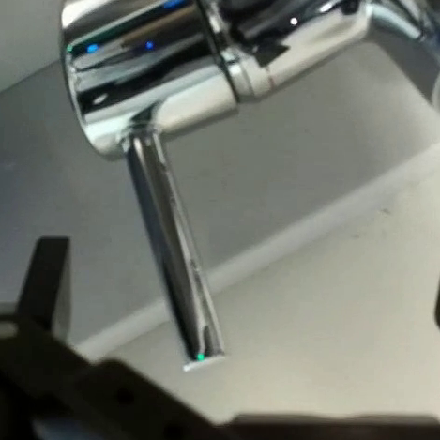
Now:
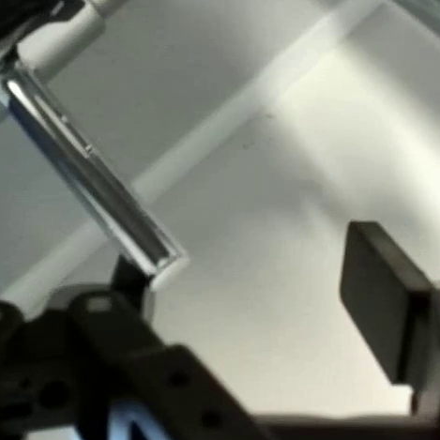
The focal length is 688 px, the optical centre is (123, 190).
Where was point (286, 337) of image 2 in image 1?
hidden
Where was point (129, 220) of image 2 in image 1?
moved
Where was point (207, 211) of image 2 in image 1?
[308, 290]
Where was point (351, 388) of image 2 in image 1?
out of view
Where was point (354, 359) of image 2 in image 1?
out of view
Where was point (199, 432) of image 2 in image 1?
on the gripper
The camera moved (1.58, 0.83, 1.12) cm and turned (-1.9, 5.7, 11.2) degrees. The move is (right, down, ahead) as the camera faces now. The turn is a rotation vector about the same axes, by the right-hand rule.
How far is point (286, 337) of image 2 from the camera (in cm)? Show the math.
Match in image 1: hidden, so can't triangulate
Depth ≈ 20.5 cm
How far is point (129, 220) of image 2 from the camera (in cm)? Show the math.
Match in image 1: it moved, so can't triangulate
Depth ≈ 14.0 cm
